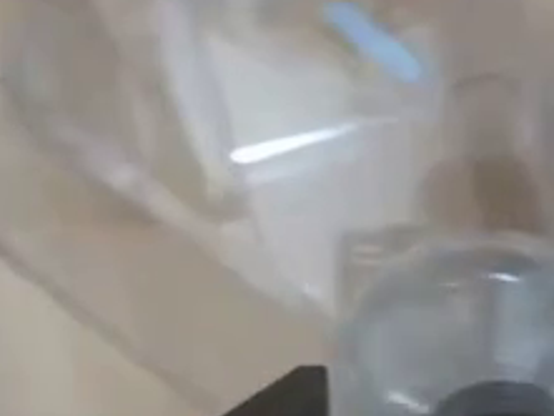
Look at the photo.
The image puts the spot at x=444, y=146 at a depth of 27.4 cm.
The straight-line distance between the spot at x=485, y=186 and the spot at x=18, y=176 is 16.4 cm.
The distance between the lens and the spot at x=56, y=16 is 30.4 cm.
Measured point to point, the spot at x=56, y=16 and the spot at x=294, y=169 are 9.8 cm apart.
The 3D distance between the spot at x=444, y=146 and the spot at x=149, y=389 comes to 13.5 cm.
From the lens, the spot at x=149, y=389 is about 29.8 cm away.
